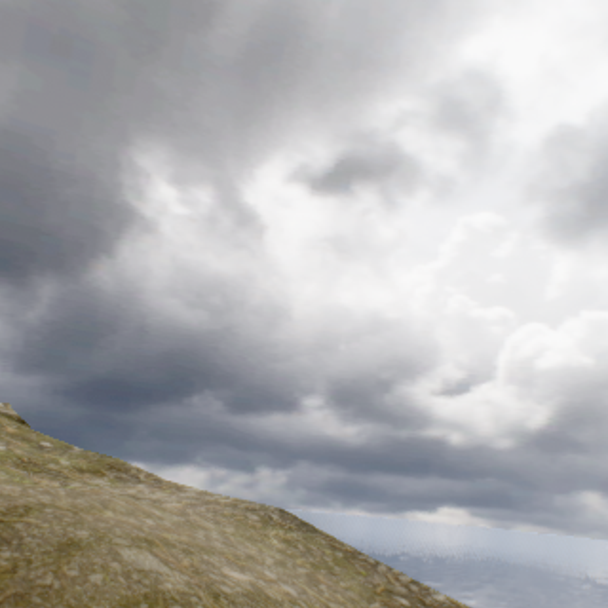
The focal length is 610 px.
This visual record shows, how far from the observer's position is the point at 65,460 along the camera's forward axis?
41.0 meters

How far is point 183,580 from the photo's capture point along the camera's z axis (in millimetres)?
18476

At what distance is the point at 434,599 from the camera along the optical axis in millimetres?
30979

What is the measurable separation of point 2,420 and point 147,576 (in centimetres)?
3659

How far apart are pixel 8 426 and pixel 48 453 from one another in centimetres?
666

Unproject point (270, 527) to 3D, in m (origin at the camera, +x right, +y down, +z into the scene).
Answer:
(-2.01, 13.11, 33.74)

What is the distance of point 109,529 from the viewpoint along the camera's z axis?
1954 centimetres

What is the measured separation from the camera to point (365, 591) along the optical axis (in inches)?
1164

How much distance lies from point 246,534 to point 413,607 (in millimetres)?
9066

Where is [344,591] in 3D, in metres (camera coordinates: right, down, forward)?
(1.90, 14.22, 28.54)

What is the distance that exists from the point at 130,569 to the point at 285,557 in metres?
13.9

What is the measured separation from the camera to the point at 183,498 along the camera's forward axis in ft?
120

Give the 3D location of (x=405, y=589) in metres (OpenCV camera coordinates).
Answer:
(5.22, 15.25, 31.05)

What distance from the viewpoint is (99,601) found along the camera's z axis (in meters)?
15.3

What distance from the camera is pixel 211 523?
29537mm

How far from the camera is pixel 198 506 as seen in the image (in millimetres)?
34948

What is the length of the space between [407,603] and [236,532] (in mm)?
9265

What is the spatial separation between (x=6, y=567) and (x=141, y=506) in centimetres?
1018
